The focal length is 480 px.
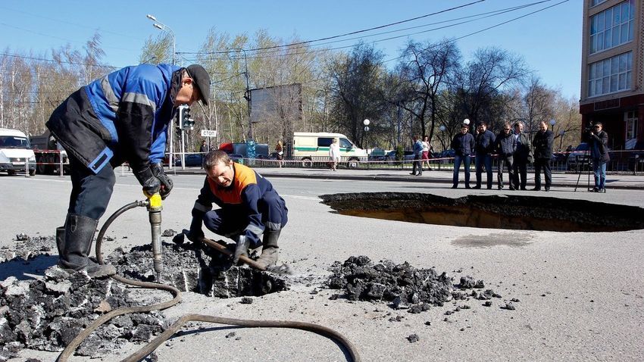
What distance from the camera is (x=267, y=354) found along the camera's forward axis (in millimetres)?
2664

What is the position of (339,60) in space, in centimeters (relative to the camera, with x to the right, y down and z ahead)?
(180, -1274, 5106)

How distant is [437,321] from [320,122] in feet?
182

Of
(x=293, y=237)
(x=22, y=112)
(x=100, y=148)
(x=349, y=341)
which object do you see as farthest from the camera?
(x=22, y=112)

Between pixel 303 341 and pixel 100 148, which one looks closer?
pixel 303 341

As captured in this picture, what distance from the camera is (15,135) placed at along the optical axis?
903 inches

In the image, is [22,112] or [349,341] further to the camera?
[22,112]

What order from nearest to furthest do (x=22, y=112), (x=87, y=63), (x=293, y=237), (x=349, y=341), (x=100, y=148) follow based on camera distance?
1. (x=349, y=341)
2. (x=100, y=148)
3. (x=293, y=237)
4. (x=87, y=63)
5. (x=22, y=112)

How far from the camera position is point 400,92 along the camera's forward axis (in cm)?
4781

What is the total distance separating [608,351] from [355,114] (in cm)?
4652

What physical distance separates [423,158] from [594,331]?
62.3 feet

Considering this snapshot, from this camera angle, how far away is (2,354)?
2.66 metres

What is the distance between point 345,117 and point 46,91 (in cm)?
3399

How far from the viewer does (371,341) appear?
9.26ft

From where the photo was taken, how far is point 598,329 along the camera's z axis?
2.94m

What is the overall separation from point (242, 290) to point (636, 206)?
8097 millimetres

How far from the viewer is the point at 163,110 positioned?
12.5 feet

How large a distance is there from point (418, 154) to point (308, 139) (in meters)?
17.2

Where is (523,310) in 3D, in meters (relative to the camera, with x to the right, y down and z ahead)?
(1.37, 0.88, 3.30)

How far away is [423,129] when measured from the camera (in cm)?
4809

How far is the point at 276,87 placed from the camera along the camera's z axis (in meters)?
44.7

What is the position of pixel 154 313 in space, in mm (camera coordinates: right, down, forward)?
(-1075, 855, 3115)

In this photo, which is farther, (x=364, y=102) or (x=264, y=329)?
(x=364, y=102)
